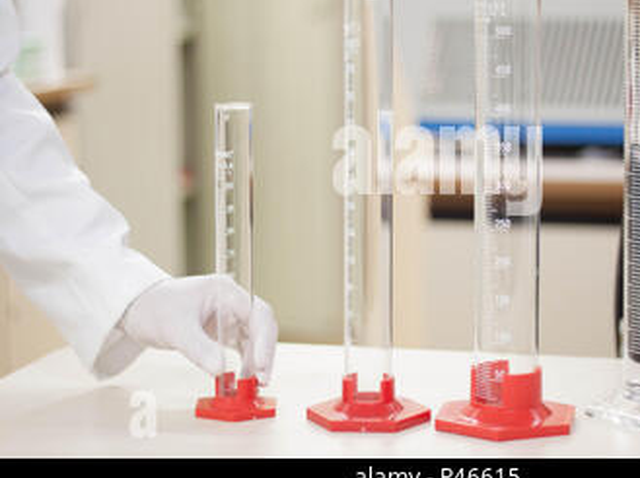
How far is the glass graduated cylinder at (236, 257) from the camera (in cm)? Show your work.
Opposite edges: (236, 102), (236, 379)
Physical size ~ 20.7 cm
Size in pixels = 379 - 102 = 277 px
Focal length ~ 2290 px
Distance from the camera = focal length * physical size / size in pixels = 2290 * 20.7 / 277 = 171.1 cm
